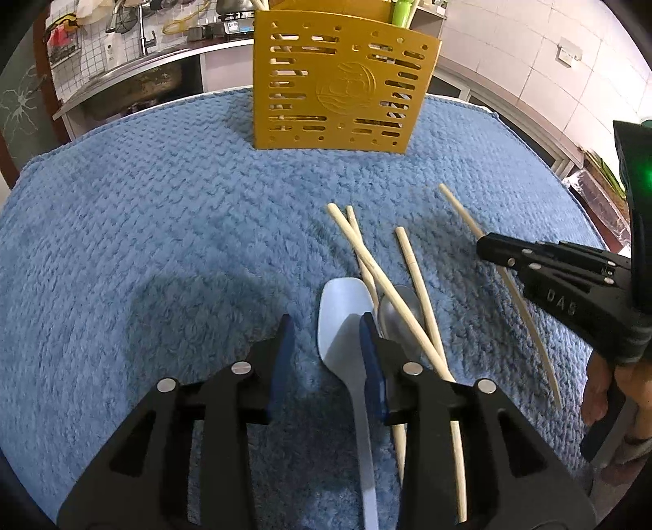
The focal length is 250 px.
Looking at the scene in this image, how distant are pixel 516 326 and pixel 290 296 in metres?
0.167

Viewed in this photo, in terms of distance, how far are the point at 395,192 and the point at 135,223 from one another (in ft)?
0.694

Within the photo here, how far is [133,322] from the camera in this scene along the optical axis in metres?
0.114

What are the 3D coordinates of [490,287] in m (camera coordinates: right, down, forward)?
(0.125, 0.021, 0.161)

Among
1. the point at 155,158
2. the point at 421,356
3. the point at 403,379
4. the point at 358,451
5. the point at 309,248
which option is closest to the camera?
the point at 403,379

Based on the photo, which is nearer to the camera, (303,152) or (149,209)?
(149,209)

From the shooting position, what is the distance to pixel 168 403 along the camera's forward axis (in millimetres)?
52

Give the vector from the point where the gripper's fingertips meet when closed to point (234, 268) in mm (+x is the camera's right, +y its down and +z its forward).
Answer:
(-54, -30, 12)

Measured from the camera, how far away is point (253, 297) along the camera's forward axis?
0.135 meters

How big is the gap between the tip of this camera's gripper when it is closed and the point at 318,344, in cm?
1.2

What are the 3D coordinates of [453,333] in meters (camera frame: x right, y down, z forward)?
(0.080, 0.046, 0.138)

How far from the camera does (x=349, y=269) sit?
0.153 metres

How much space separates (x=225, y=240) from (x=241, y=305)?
47 mm

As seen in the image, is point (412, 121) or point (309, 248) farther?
point (412, 121)

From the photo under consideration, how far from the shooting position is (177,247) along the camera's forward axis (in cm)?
14.5

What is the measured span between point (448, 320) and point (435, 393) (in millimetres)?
94

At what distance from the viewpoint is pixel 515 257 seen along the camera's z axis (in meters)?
0.134

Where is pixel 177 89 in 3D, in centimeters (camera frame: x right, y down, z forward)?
(-63.6, -73.2, 75.3)

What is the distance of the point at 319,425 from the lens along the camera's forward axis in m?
0.103

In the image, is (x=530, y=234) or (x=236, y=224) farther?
(x=530, y=234)

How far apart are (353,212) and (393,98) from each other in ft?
0.379

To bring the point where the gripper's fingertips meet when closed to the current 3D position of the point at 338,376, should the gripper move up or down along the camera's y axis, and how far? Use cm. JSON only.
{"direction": "down", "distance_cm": 2.2}

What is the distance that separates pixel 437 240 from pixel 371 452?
15.0cm

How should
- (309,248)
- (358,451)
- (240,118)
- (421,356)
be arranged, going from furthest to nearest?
1. (240,118)
2. (309,248)
3. (421,356)
4. (358,451)

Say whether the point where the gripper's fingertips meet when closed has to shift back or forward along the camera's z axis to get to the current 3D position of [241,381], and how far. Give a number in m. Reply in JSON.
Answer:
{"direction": "back", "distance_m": 0.064}

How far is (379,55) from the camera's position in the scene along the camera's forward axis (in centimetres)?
14.8

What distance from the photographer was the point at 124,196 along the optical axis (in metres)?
0.165
